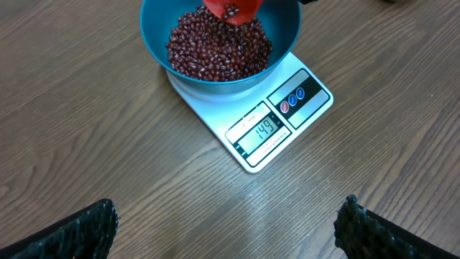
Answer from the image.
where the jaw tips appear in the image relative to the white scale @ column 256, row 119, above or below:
Below
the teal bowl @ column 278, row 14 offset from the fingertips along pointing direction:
244mm
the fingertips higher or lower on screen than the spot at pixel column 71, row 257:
Higher
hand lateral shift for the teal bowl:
Right by 58mm
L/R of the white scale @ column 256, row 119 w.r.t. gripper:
Right
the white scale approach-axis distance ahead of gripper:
199mm
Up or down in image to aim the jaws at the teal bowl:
Up
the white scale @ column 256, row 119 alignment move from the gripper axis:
Right by 32mm, down by 44mm
